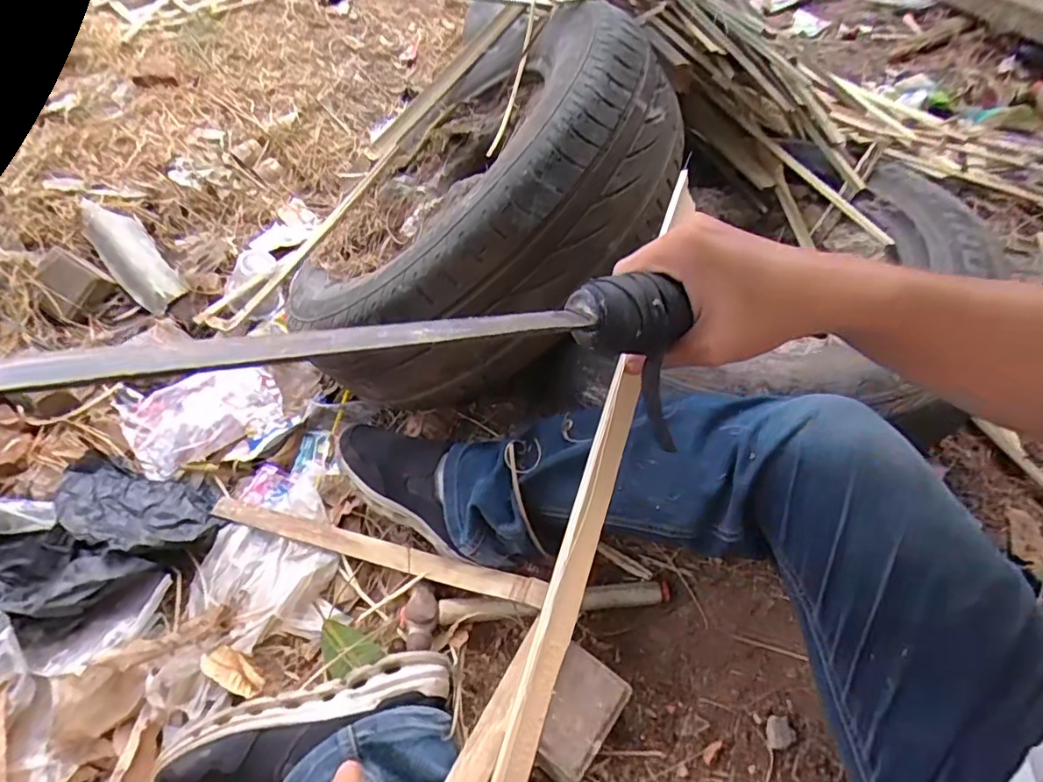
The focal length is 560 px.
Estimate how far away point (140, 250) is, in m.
0.967
